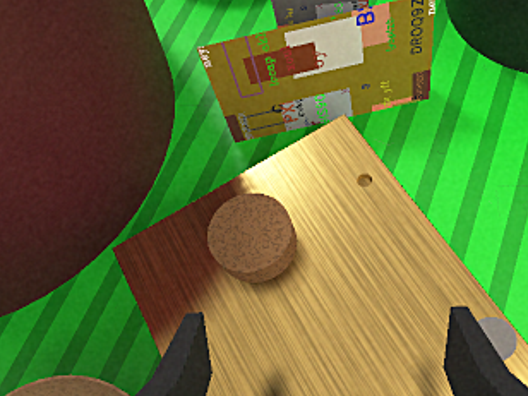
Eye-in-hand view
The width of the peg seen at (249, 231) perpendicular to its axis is 0.03 m.
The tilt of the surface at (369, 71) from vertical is 11 degrees.
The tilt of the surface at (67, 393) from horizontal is 64 degrees.
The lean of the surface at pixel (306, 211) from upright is 90 degrees.
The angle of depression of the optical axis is 60 degrees.
